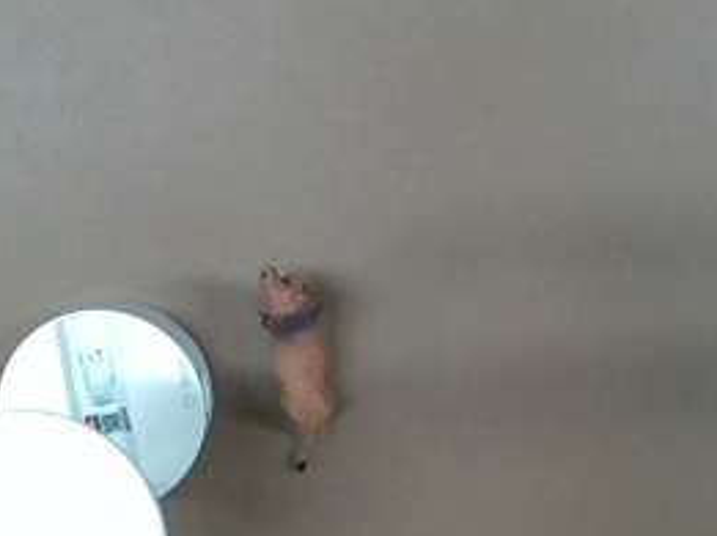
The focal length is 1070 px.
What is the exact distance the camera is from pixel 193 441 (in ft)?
1.962

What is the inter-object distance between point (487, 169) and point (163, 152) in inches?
7.36

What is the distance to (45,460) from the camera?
0.418 m

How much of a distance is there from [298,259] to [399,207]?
66 millimetres

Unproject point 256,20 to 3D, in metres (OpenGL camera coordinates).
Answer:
(-0.058, 0.140, -0.604)

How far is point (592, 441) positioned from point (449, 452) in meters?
0.085

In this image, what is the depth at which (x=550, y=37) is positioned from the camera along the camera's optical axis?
609 millimetres

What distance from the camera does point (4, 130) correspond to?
23.93 inches

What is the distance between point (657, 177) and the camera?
62.0 centimetres

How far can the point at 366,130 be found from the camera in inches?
24.15

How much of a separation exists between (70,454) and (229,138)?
0.810 ft

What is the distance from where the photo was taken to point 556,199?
62.0 cm

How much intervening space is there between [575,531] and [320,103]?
298mm

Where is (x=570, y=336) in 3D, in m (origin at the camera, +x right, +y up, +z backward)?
(0.124, -0.040, -0.630)

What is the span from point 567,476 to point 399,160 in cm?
21.4

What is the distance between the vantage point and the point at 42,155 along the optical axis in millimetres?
610

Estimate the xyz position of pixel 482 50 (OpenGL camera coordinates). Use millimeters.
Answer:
(70, 124, -609)

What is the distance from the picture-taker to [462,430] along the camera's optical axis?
0.635m
